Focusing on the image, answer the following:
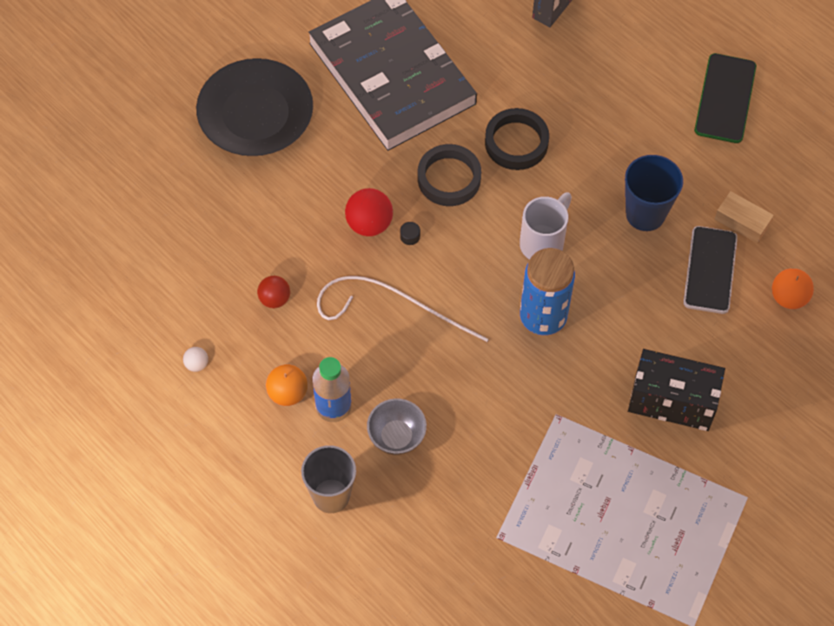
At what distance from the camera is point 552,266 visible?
7.980 feet

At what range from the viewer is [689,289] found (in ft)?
8.46

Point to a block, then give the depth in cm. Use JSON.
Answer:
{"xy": [744, 216], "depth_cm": 261.3}

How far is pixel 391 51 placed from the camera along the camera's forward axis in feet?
9.00

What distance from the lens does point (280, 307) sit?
256.9 centimetres

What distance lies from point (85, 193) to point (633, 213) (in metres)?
0.84

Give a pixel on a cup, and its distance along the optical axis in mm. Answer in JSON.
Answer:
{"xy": [329, 477], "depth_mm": 2435}

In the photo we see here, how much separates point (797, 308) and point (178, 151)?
98.3 centimetres

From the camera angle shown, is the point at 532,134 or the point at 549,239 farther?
the point at 532,134

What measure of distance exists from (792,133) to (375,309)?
0.73 metres

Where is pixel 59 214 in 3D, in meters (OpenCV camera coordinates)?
(-0.550, -0.152, 2.640)

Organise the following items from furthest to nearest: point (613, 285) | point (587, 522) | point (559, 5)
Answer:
point (559, 5) > point (613, 285) > point (587, 522)

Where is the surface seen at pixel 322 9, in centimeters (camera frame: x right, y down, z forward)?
(-15.5, -49.9, 282.0)

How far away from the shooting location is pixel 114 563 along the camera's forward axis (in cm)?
238.5

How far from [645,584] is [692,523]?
0.11 meters

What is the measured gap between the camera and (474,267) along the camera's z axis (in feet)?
8.54

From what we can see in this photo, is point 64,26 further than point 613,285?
Yes

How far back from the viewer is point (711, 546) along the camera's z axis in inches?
94.54

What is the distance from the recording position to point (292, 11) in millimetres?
2818
